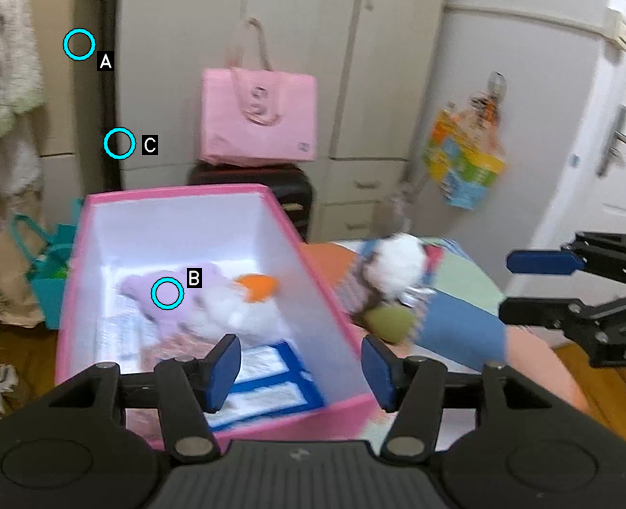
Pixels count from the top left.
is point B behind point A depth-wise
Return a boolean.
false

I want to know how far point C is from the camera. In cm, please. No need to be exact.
approximately 92 centimetres

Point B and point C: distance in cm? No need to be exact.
approximately 80 centimetres

